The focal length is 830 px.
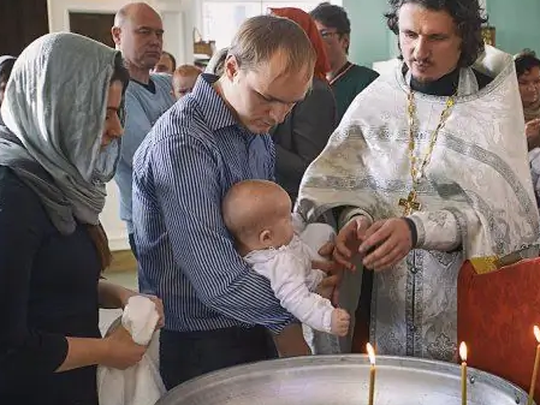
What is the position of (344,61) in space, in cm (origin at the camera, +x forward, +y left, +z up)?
(384, -34, 65)

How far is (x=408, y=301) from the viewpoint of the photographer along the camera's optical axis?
207 centimetres

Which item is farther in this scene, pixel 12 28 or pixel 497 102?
pixel 12 28

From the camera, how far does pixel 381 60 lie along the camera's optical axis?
8.29 m

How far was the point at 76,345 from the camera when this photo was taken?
1.42 meters

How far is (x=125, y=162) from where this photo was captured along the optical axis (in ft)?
11.3

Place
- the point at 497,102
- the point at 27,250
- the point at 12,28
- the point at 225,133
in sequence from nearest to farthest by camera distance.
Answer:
the point at 27,250
the point at 225,133
the point at 497,102
the point at 12,28

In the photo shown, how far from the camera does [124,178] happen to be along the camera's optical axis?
3.45m

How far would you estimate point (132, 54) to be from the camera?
12.2 feet

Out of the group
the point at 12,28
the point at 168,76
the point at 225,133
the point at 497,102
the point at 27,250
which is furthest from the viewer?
the point at 12,28

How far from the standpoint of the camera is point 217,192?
1.59 metres

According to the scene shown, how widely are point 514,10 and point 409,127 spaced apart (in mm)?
6453

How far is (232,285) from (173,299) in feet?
0.65

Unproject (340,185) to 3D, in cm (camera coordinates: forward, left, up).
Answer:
(215, -18, 4)

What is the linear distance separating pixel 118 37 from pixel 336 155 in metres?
1.94

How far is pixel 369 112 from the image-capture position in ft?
7.19

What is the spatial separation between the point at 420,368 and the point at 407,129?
88 centimetres

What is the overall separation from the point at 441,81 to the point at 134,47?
6.41 ft

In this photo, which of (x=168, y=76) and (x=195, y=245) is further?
(x=168, y=76)

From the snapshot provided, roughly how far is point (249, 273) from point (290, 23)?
1.63 feet

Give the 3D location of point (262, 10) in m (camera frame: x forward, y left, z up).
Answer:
(8.60, 0.07, 1.97)

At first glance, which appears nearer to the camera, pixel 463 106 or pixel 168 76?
pixel 463 106

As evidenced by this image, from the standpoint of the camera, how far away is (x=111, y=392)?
5.11ft
